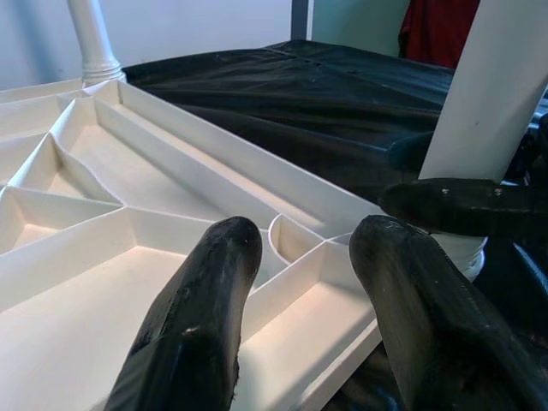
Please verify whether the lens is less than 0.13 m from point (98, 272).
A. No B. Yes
A.

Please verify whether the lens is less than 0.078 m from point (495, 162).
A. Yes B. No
B.

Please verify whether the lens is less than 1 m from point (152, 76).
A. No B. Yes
B.

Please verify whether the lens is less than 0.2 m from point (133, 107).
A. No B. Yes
A.

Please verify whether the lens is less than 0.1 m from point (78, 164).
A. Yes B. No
B.

